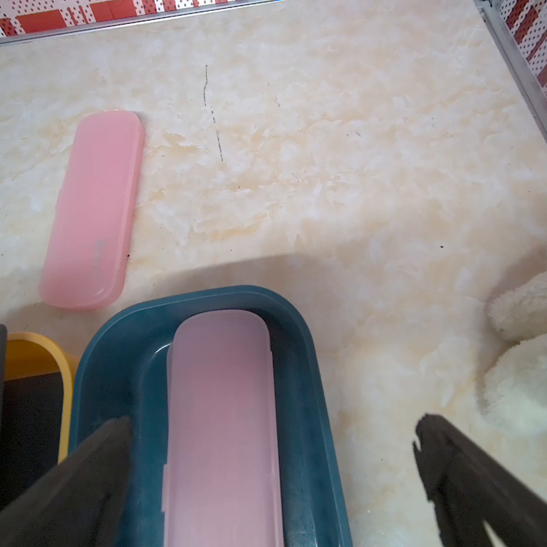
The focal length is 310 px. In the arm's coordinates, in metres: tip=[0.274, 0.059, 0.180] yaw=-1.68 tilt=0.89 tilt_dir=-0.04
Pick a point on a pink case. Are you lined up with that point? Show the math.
Pink case: pixel (90, 242)
Going straight down, the gripper lands at: (292, 431)
Error right in the picture ≈ -0.200 m
Error up in the picture ≈ 0.157 m
Picture right, in the arm's axes = (cos(yaw), sin(yaw)) = (cos(-1.68), sin(-1.68)) = (-0.109, -0.994)
Picture up, in the arm's axes = (-sin(yaw), cos(yaw)) = (0.994, -0.109)
Move = error right × picture right + error up × picture up = -0.200 × (-0.109, -0.994) + 0.157 × (0.994, -0.109) = (0.178, 0.182) m
Target = tip + move = (0.274, 0.059) + (0.178, 0.182) = (0.452, 0.241) m
Distance to move = √(0.178² + 0.182²) = 0.255 m
Lined up (within 0.02 m)? 0.255 ≥ 0.02, so no
